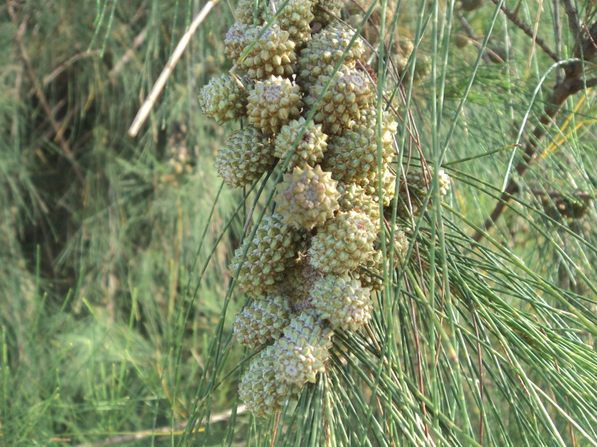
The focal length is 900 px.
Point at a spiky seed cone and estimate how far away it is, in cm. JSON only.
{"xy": [265, 257], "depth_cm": 21.4}
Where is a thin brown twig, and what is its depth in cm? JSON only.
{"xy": [509, 12], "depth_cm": 30.0}
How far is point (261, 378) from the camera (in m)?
0.21
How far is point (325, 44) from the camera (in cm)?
21.8
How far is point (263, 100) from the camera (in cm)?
21.0
